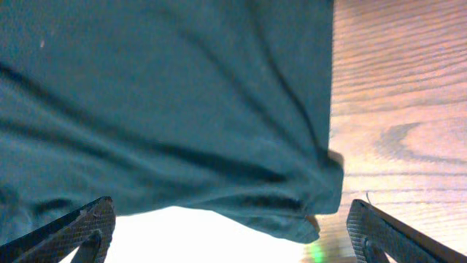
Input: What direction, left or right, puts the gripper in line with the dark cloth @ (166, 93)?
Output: Left
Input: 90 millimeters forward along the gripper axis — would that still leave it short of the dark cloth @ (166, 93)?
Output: Yes
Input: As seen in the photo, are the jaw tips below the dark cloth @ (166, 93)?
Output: Yes
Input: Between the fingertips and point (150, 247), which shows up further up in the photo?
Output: The fingertips
